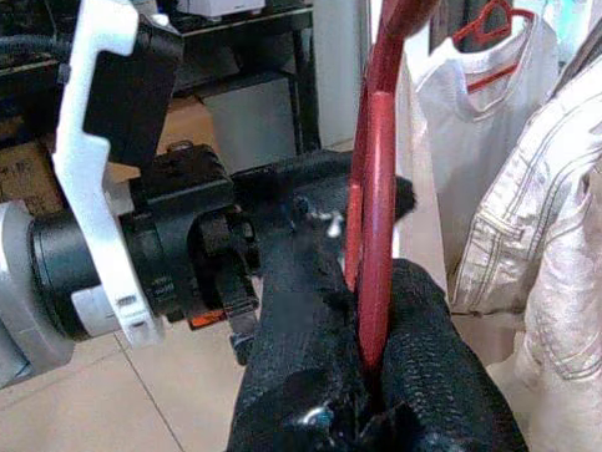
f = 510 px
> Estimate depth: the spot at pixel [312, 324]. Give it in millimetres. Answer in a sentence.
The spot at pixel [312, 324] lies at roughly 67 mm from the camera.
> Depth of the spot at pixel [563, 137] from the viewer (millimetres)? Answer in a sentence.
From where the picture was taken, the spot at pixel [563, 137] is about 414 mm away.
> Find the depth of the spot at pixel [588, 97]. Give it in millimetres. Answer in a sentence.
In this image, the depth of the spot at pixel [588, 97] is roughly 405 mm.
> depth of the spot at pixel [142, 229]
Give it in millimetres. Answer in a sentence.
The spot at pixel [142, 229] lies at roughly 158 mm from the camera.
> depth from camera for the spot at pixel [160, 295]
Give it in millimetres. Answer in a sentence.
The spot at pixel [160, 295] sits 163 mm from the camera.
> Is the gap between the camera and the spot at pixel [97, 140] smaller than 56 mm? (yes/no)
No.
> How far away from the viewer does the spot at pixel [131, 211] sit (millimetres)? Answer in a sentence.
Measured from the camera, the spot at pixel [131, 211] is 165 mm away.
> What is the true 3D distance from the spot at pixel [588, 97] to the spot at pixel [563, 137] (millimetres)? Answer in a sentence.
The Euclidean distance from the spot at pixel [588, 97] to the spot at pixel [563, 137] measures 36 mm.
